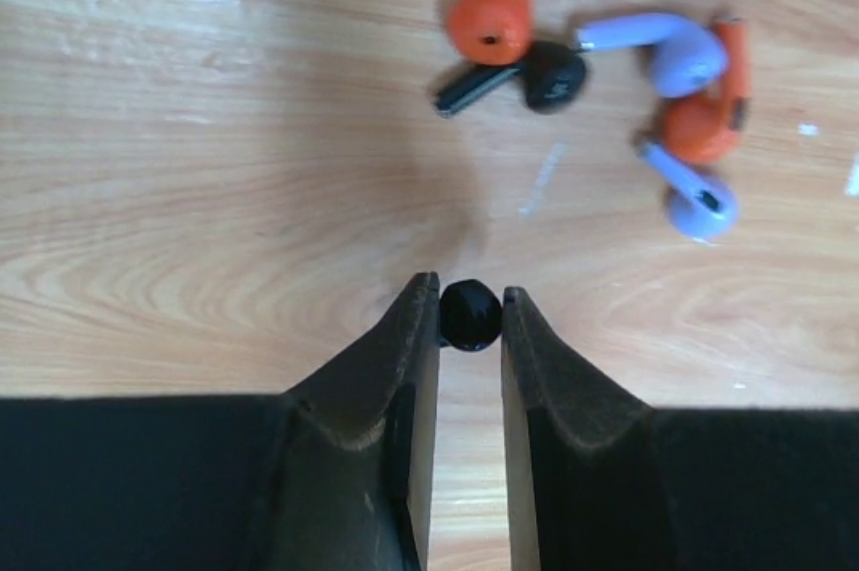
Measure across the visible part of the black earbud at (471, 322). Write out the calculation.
Physical size ~ 1.6 cm
Endpoints: (471, 279), (471, 352)
Apparent size = 352 - 279 = 73 px
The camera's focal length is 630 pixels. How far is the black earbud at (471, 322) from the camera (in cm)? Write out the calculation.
Distance from the camera = focal length * physical size / apparent size = 630 * 1.6 / 73 = 13.8 cm
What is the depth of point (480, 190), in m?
0.152
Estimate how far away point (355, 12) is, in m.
0.122
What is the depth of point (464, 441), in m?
0.210
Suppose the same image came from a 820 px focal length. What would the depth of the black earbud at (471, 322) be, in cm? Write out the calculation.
Distance from the camera = focal length * physical size / apparent size = 820 * 1.6 / 73 = 18.0 cm
